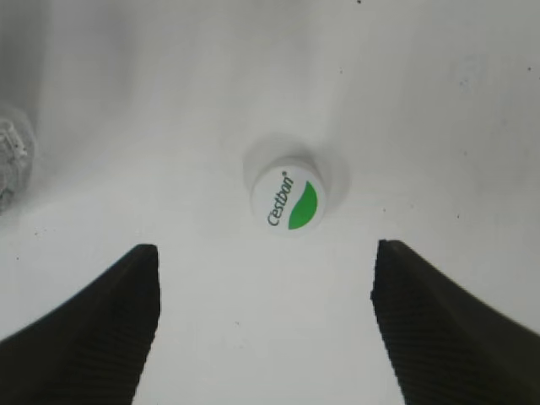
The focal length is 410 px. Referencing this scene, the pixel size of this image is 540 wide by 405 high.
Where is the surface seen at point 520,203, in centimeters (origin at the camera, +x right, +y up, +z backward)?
(10.0, -0.7, -16.8)

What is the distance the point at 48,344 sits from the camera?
0.07m

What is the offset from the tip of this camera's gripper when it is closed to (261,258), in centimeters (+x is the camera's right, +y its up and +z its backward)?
(-0.3, -0.6, -6.2)

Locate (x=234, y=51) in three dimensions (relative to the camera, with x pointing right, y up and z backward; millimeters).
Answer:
(-15, 53, -161)

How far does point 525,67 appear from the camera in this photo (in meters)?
0.15

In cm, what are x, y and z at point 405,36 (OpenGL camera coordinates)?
(4.9, 5.6, -15.5)

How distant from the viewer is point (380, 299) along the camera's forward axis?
0.12 m

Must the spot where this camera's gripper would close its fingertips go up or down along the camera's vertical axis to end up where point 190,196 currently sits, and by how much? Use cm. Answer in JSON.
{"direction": "up", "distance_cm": 2.2}

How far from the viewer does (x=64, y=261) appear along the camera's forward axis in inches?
7.53

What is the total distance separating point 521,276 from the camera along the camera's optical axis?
0.578 ft

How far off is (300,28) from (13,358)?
13.5cm

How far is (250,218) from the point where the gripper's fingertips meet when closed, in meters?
0.06

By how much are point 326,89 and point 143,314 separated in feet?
0.34

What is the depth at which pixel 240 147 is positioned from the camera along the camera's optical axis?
0.17 m

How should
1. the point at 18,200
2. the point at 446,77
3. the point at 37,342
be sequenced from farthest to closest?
the point at 18,200 > the point at 446,77 > the point at 37,342

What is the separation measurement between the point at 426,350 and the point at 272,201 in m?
0.09

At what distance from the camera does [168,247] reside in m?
0.18

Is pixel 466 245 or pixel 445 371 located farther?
pixel 466 245

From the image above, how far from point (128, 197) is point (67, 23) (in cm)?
7.3

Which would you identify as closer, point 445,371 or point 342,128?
point 445,371

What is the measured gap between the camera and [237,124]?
168 mm

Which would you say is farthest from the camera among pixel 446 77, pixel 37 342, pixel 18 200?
pixel 18 200

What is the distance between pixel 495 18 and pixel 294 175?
93mm

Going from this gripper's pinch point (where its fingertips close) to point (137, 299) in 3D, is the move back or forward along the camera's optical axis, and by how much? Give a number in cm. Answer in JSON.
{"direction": "back", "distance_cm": 1.8}

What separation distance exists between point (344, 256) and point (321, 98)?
0.07 metres

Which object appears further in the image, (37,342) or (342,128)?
(342,128)

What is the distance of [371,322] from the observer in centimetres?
18.8
